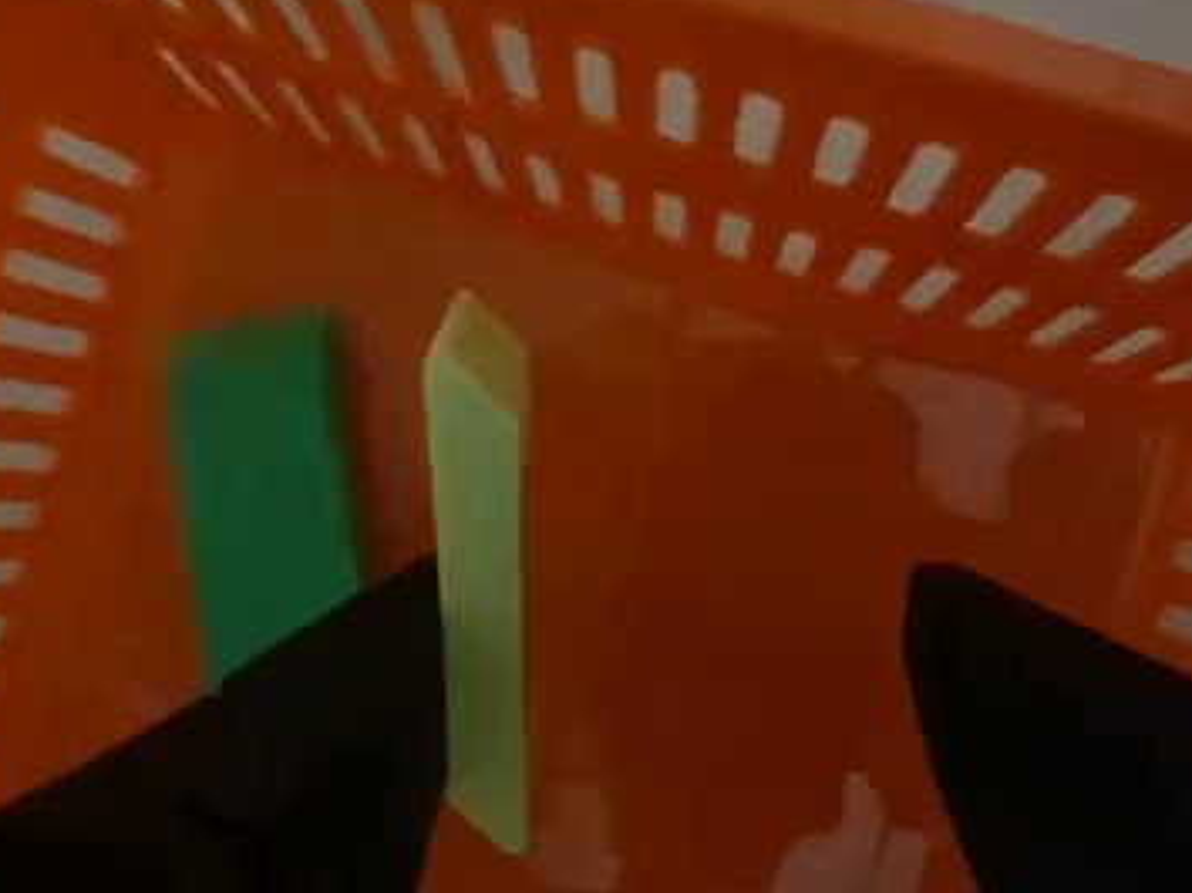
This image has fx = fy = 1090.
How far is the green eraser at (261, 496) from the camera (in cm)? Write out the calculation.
Physical span: about 2.0 cm
Edge pixels: (185, 506), (352, 486)
Span in the image = sqrt((352 - 185)^2 + (506 - 486)^2) = 168 px
Distance from the camera = focal length * physical span / span in the image = 1090 * 2.0 / 168 = 13.0 cm
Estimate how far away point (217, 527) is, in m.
0.125
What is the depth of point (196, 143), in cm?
13.4
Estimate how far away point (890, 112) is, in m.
0.082
